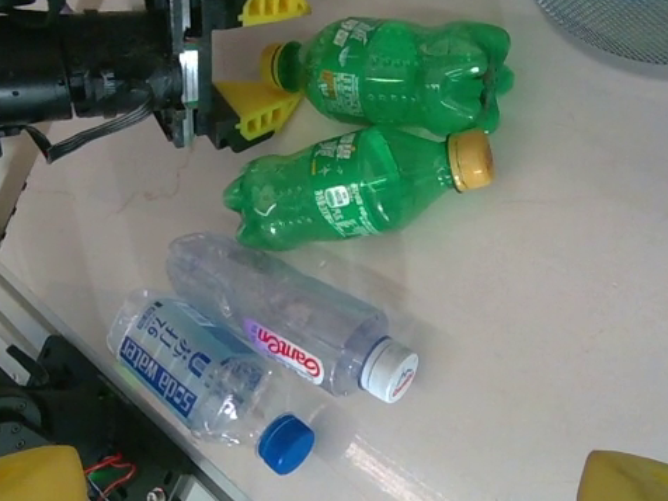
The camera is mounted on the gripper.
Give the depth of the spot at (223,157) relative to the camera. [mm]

Roughly 430 mm from the viewpoint.

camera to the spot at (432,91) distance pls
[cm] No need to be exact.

The spot at (432,91) sits about 30 cm away.

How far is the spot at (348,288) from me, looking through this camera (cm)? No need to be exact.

36 cm.

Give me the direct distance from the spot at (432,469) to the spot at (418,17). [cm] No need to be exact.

~28 cm

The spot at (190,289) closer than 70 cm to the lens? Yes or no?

Yes

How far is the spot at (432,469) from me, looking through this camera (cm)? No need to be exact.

It's 31 cm away.

